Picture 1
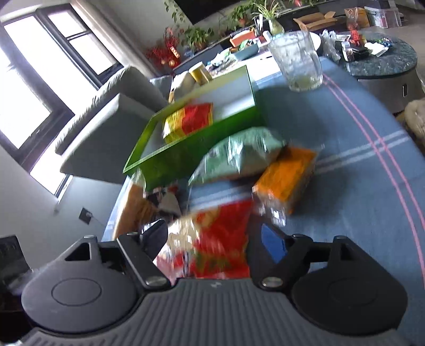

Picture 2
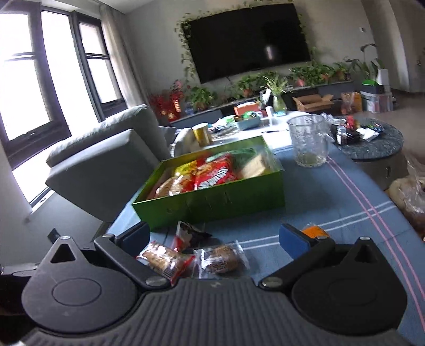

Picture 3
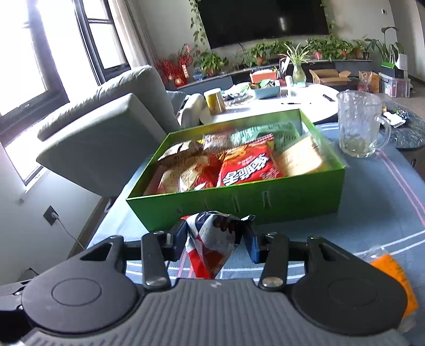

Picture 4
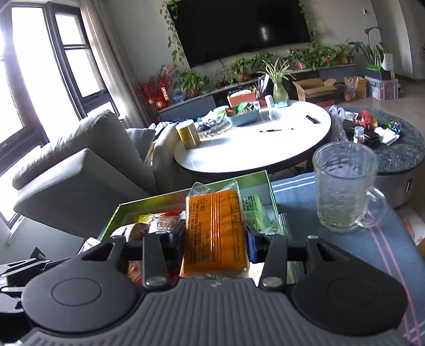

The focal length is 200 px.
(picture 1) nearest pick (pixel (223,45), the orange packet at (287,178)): the orange packet at (287,178)
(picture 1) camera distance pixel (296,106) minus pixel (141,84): -13.3 inches
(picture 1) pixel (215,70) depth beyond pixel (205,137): 28.1 inches
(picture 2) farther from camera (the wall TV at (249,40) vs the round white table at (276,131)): the wall TV
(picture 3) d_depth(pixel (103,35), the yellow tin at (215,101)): 23.9 inches
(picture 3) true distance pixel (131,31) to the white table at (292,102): 80.1 inches
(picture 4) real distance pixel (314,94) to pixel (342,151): 73.9 inches
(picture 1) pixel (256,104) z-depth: 9.4 inches
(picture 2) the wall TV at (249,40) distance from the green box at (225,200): 100.7 inches
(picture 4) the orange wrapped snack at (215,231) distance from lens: 4.5 inches
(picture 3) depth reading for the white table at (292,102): 32.2 inches
